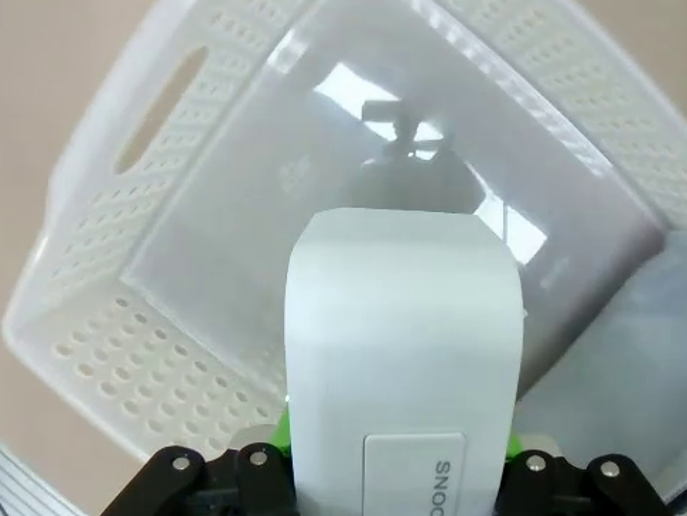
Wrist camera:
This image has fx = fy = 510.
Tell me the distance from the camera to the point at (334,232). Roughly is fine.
10 cm
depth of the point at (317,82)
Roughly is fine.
21 cm
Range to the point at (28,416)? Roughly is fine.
28 cm
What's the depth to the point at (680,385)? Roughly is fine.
15 cm
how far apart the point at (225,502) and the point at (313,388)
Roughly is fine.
3 cm
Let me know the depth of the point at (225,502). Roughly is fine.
10 cm
